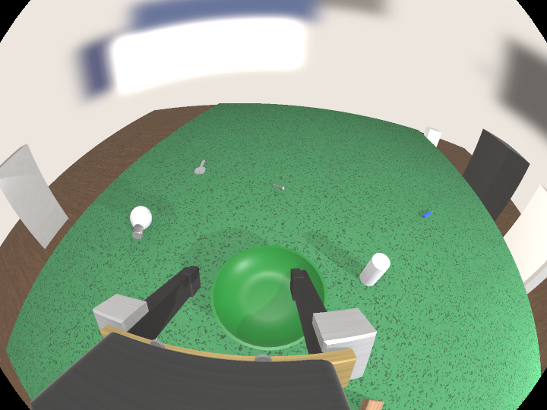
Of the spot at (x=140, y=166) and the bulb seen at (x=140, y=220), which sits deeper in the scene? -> The spot at (x=140, y=166).
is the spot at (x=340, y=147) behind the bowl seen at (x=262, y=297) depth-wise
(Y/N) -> Y.
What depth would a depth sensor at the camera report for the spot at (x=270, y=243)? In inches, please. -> 10.6 inches.
